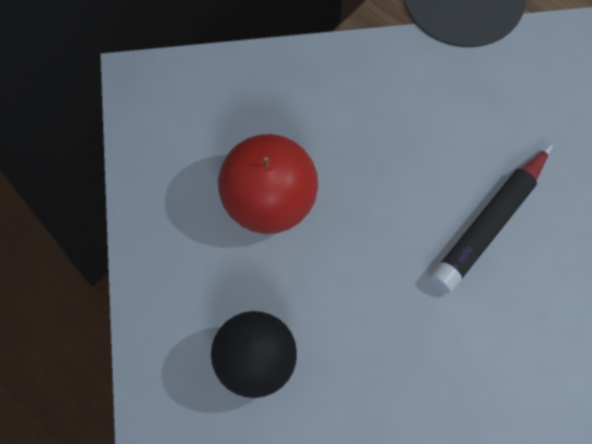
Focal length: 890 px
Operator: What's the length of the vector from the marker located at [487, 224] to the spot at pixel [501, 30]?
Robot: around 17.0 cm
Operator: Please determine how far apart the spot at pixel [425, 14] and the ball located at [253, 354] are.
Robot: around 31.5 cm
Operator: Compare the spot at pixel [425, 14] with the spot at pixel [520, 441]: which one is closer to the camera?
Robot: the spot at pixel [520, 441]
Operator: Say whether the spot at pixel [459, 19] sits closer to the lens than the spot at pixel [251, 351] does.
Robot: no
